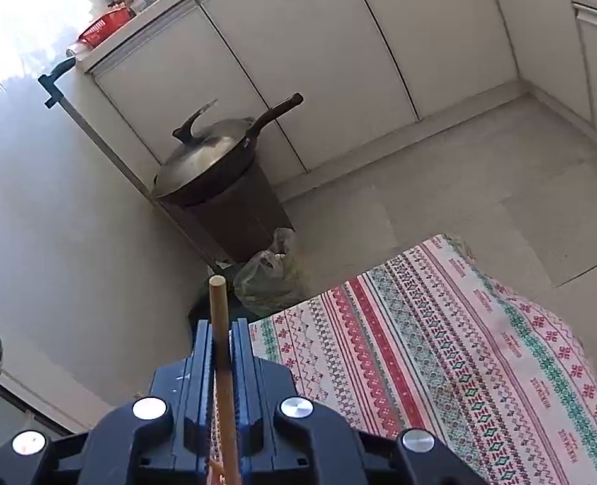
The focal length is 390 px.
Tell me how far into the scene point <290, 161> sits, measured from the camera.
Looks like 1221 mm.
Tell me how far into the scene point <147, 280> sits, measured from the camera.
Looks like 926 mm.
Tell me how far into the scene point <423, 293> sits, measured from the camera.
Looks like 502 mm.
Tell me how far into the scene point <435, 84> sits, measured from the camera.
Looks like 1073 mm.
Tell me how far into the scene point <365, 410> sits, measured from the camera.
Looks like 418 mm.
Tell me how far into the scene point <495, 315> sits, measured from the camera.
Looks like 419 mm.
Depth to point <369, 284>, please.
The depth is 558 mm.
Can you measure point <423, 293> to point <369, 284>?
Close to 86 mm.
